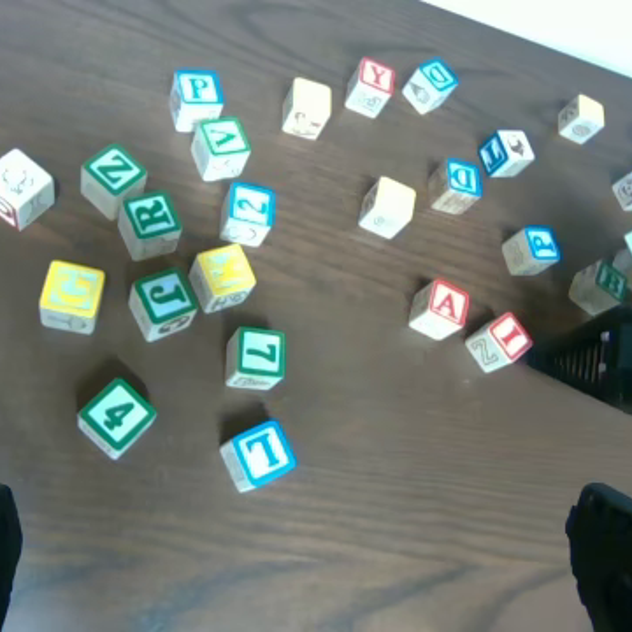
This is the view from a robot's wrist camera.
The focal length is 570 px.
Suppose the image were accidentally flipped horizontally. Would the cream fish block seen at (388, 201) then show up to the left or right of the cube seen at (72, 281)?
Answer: left
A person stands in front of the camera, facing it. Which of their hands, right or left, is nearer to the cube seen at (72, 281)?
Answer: right
